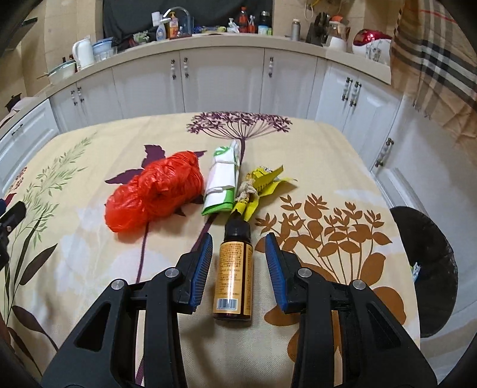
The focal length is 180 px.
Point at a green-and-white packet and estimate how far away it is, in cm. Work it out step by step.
Location: (224, 182)
Edges: (207, 176), (237, 181)
Apparent size = √((237 − 207)² + (181 − 176)²) = 30 px
Real size ≈ 2.7 cm
Distance from the camera = focal length × real size ÷ apparent size = 180 × 2.7 ÷ 30 = 16.2 cm
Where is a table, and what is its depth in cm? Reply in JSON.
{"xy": [342, 149], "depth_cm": 24.4}
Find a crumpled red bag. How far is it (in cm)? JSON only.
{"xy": [155, 191], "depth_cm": 13.1}
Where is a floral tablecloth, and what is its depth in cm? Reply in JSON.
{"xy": [313, 155], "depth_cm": 22.8}
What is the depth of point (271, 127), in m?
0.277
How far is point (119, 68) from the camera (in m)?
0.716
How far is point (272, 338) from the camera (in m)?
0.093
